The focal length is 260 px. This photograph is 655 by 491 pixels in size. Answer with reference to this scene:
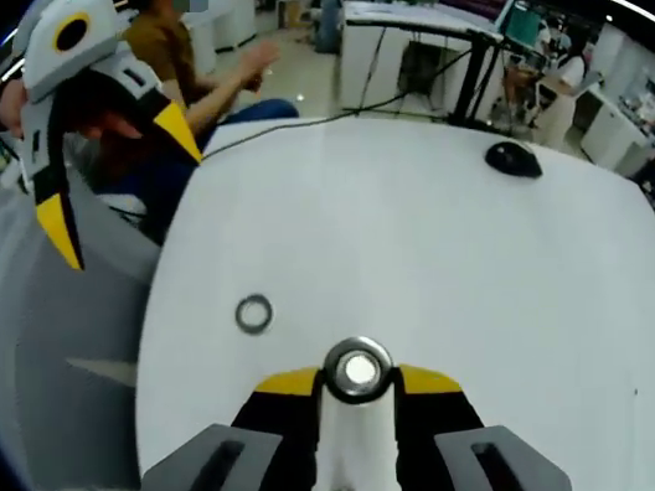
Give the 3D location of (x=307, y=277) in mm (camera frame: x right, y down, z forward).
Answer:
(-18, 28, 235)

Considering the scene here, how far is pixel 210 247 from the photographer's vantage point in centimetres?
25.6

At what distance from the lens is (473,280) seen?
225 millimetres

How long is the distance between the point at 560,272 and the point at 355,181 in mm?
277

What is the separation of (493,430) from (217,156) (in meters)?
0.397

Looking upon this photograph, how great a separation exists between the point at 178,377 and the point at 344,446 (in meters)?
0.150

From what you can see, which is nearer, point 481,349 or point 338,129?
point 481,349

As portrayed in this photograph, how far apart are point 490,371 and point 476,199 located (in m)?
0.206

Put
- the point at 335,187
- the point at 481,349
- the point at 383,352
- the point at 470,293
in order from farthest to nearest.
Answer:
the point at 335,187 → the point at 470,293 → the point at 481,349 → the point at 383,352

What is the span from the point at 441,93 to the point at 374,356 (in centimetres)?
216.2

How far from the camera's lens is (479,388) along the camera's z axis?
6.64 inches

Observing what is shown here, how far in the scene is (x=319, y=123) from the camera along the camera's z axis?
0.360 metres

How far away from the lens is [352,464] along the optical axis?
145 mm

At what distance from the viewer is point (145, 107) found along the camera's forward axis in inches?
5.22

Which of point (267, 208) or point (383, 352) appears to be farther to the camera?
point (267, 208)

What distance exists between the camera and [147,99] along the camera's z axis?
0.437 ft

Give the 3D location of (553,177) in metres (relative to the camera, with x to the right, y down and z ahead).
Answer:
(0.389, -0.124, 0.322)

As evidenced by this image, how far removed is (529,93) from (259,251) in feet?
6.764

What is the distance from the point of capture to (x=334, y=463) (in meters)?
0.146

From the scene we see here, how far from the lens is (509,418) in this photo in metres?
0.149

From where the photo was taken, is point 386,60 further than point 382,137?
Yes

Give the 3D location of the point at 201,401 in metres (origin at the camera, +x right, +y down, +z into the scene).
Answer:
(-0.107, 0.126, 0.172)

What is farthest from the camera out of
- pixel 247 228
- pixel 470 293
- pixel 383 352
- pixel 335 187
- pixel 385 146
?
pixel 385 146
